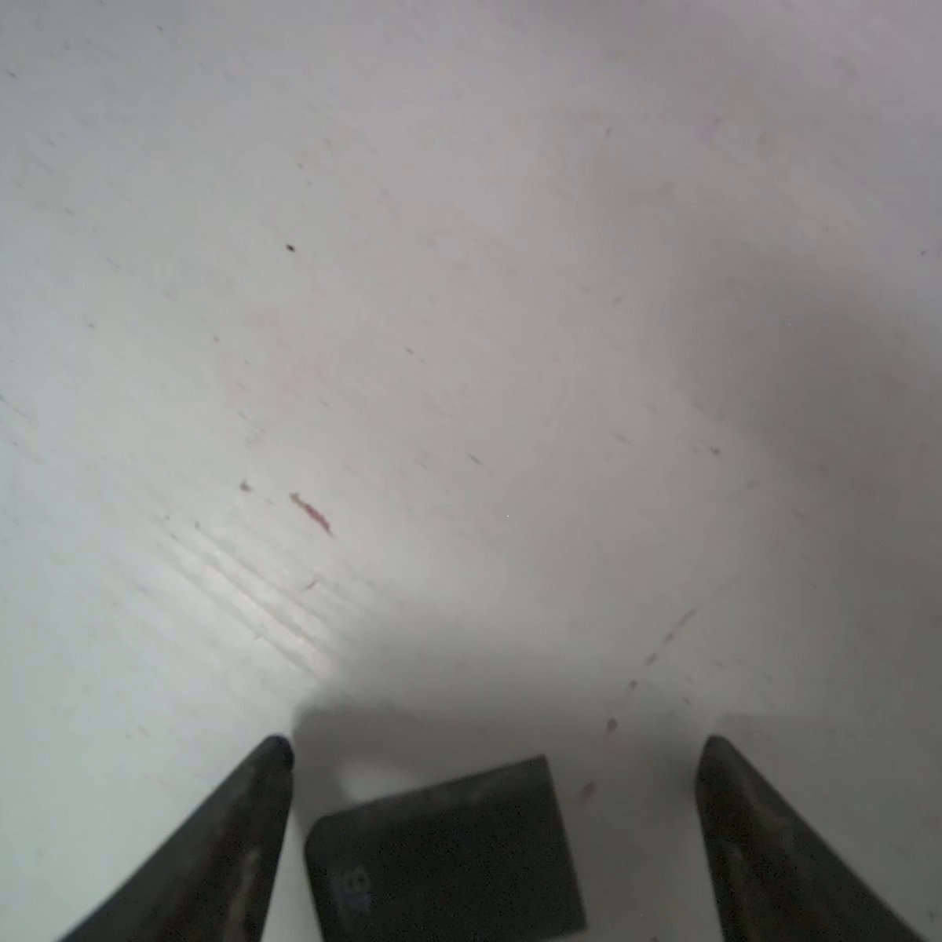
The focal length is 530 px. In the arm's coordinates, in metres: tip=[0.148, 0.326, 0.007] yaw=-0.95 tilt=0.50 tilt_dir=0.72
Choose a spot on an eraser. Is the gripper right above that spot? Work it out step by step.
Eraser: pixel (447, 849)
Where the gripper would land: (485, 769)
Gap right in the picture ≈ -0.006 m
Gap up in the picture ≈ -0.010 m
Picture right, in the arm's axes = (cos(yaw), sin(yaw)) = (cos(-0.95), sin(-0.95)) = (0.582, -0.813)
Picture up, in the arm's axes = (-sin(yaw), cos(yaw)) = (0.813, 0.582)
Move = gap right × picture right + gap up × picture up = -0.006 × (0.582, -0.813) + (-0.010) × (0.813, 0.582) = (-0.012, -0.001) m
New position = tip + move = (0.148, 0.326) + (-0.012, -0.001) = (0.136, 0.325) m
Distance to move = √((-0.012)² + (-0.001)²) = 0.012 m
Lined up (within 0.02 m)? 0.012 < 0.02, so yes
